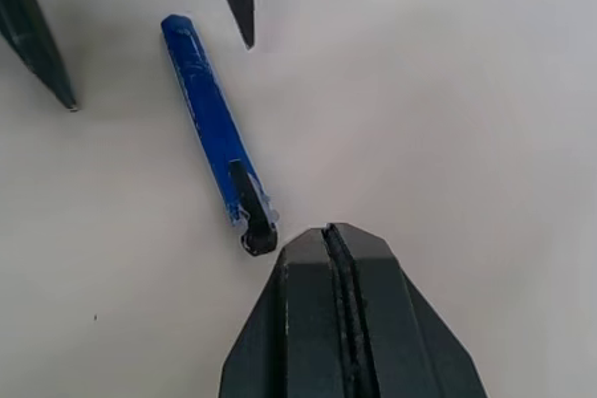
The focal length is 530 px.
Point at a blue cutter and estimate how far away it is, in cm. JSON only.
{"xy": [252, 215], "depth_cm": 17.3}
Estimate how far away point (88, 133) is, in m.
0.20
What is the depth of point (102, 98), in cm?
20.7
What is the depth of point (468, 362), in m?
0.07
